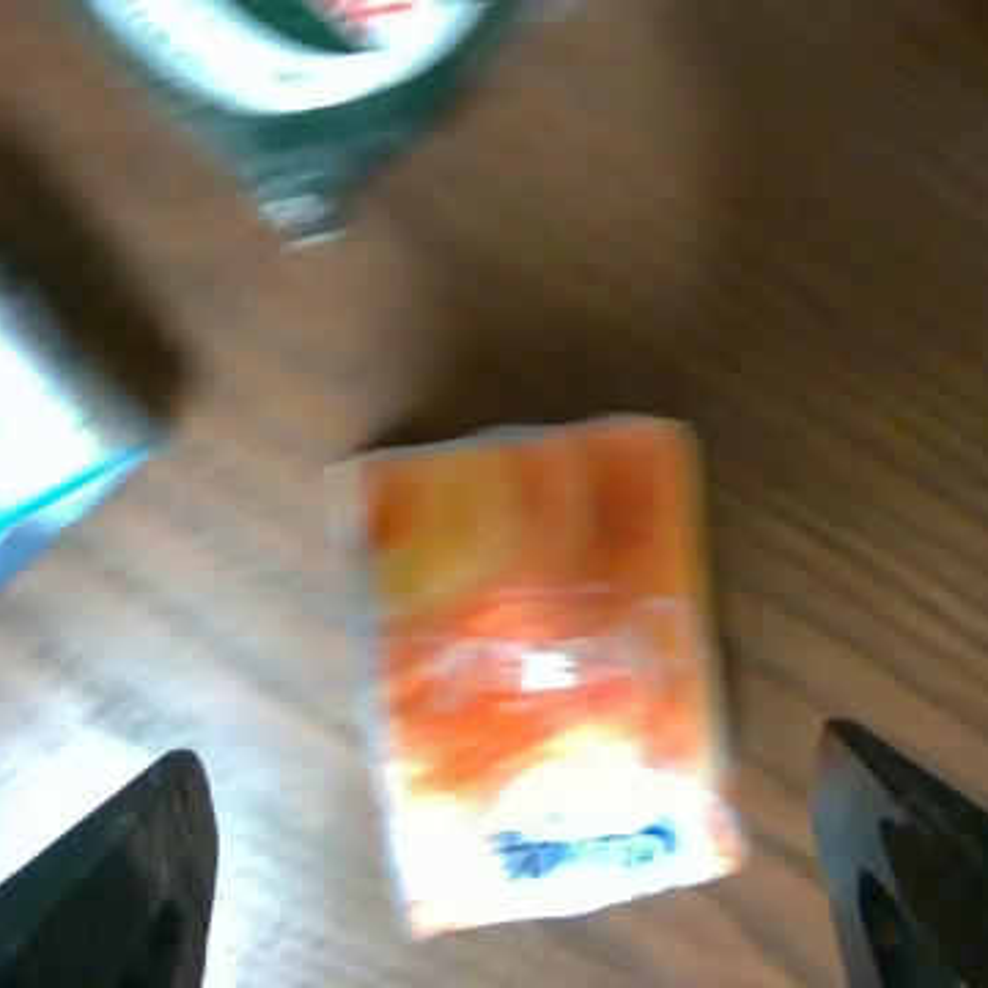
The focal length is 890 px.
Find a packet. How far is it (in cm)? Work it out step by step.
Pixel: (520, 531)
Endpoints: (508, 433), (576, 911)
Apparent span = √((576 − 508)² + (911 − 433)²) = 483 px
Physical span ≈ 7.3 cm
Depth = focal length × physical span ÷ apparent span = 890 × 7.3 ÷ 483 = 13.5 cm
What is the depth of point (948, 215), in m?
0.162
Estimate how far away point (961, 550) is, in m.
0.167
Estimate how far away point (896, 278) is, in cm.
16.2
